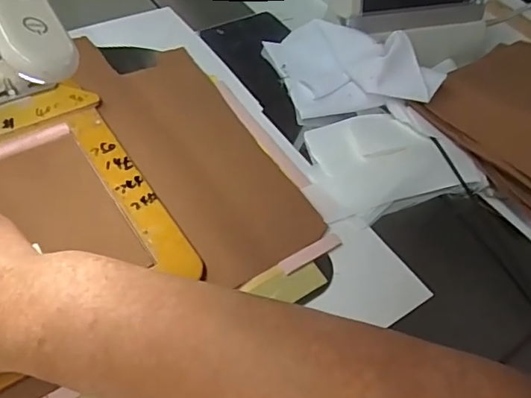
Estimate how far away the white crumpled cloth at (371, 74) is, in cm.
44.1
